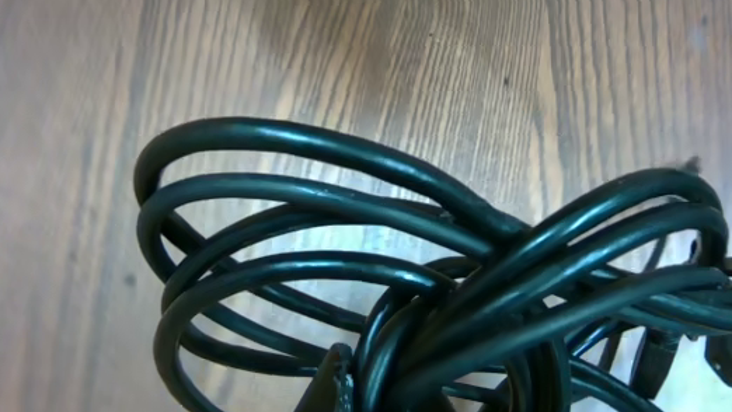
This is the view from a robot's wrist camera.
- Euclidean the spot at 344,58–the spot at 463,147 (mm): 98
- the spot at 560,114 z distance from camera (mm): 273
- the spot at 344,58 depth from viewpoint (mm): 299
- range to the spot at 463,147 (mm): 275
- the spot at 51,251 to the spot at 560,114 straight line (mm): 325
